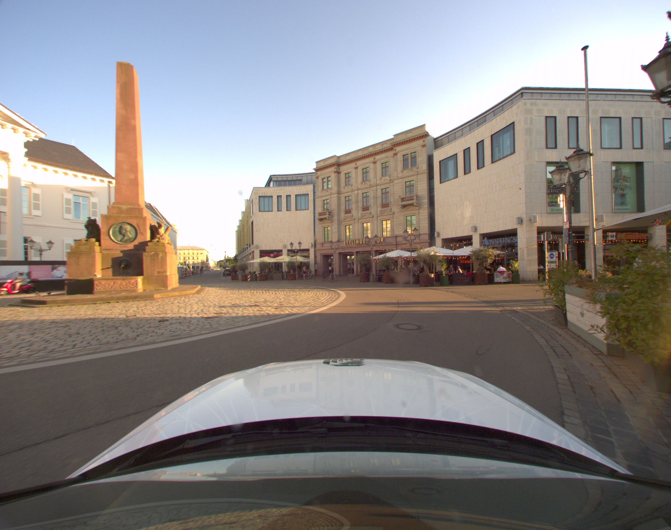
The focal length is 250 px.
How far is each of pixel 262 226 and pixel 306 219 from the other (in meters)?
7.08

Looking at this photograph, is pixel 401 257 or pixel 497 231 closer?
pixel 497 231

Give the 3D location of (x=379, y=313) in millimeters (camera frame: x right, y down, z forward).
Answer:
(1198, 1506, 7749)

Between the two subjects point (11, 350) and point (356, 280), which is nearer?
point (11, 350)

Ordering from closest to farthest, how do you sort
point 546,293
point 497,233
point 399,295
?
1. point 546,293
2. point 399,295
3. point 497,233

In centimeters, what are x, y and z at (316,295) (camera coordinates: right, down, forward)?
(-115, 156, 1223)

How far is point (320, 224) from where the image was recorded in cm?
3758

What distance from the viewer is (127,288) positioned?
11222mm

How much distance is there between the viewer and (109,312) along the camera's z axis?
26.0ft

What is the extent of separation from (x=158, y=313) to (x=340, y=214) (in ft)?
99.0

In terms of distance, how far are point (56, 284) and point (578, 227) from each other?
44769mm

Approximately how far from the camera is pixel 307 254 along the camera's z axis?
39171mm

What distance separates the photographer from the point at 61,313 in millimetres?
7908

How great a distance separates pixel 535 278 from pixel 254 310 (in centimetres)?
829

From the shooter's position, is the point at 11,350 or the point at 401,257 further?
the point at 401,257

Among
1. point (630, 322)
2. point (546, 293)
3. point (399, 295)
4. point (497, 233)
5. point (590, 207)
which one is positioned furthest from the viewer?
point (497, 233)

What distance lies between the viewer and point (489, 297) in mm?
10976

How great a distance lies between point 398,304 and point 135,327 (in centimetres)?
797

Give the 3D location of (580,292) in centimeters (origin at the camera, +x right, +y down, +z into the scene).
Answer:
(434, 51, 453)

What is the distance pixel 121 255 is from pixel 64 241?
27.2 meters

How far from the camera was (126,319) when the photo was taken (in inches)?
277

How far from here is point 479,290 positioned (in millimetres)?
13779

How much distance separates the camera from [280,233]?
39673mm
